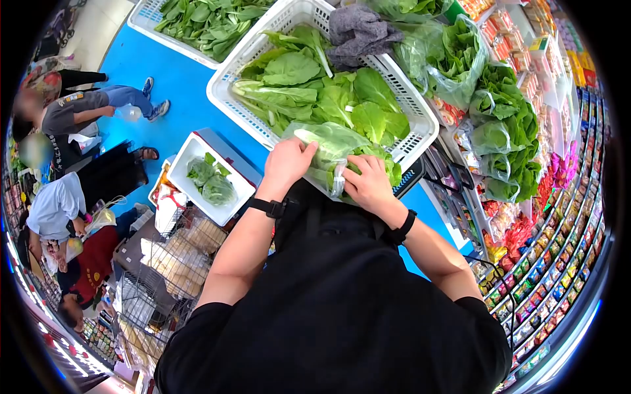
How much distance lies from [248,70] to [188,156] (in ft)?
3.018

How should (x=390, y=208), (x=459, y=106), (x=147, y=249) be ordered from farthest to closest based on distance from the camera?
(x=147, y=249)
(x=459, y=106)
(x=390, y=208)

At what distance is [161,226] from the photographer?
1238 millimetres

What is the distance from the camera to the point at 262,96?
1.893 ft

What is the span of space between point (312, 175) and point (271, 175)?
12.4cm

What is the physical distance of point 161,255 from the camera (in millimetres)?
809

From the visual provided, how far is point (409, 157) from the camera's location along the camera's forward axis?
0.583m

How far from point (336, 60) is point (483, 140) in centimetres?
54.8

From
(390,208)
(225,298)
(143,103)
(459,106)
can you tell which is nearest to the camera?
(225,298)

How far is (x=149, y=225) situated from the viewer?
51.65 inches

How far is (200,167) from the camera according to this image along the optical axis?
1.242 meters

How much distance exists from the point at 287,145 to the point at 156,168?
5.605 feet

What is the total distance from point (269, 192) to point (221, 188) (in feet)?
3.478

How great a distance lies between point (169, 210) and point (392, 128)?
4.818 feet

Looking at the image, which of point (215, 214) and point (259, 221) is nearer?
point (259, 221)

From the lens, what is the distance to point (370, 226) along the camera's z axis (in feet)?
1.505

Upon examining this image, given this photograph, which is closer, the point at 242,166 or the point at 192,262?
the point at 192,262

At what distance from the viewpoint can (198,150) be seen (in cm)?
122.4

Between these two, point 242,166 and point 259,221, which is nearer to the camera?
point 259,221

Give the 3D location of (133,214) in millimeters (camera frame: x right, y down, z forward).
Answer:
(-1820, 265, 1455)

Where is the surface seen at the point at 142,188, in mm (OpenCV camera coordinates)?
(-1664, -1, 1485)

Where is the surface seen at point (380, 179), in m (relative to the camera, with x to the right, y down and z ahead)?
(0.158, -0.022, 0.441)

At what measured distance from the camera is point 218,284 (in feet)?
1.010
